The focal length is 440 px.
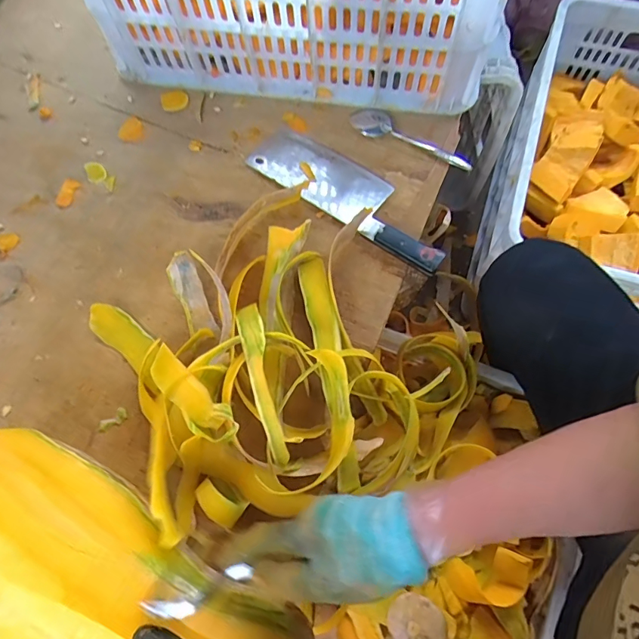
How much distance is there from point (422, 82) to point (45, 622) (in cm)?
60.3

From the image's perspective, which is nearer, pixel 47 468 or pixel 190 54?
pixel 47 468

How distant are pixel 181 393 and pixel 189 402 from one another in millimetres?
12

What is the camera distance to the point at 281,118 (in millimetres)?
552

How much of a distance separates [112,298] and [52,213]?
136mm

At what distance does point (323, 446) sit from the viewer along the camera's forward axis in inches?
17.32

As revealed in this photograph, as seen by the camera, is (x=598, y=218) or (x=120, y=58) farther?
(x=598, y=218)

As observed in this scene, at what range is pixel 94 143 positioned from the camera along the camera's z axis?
1.820 feet

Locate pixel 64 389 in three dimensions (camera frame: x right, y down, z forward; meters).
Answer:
(-0.273, 0.075, 0.474)

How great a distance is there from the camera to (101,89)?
0.568 m

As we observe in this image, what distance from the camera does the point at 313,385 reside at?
45.4cm

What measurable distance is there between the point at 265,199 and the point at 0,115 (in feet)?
1.226

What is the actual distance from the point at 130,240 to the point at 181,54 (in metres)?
0.229

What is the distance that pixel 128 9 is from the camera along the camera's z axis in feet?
1.569

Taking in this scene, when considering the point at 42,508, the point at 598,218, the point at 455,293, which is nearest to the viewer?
the point at 42,508

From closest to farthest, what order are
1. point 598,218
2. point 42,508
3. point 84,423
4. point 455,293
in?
1. point 42,508
2. point 84,423
3. point 598,218
4. point 455,293

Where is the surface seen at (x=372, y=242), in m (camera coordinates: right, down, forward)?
(0.060, -0.087, 0.501)

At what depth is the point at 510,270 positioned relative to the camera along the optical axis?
1.455 feet

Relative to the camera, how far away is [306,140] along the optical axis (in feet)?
1.796

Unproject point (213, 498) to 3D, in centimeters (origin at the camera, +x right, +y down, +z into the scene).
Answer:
(-9.4, 15.8, 39.2)

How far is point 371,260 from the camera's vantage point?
1.651ft

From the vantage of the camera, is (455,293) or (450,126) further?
(455,293)

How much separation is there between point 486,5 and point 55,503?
554mm
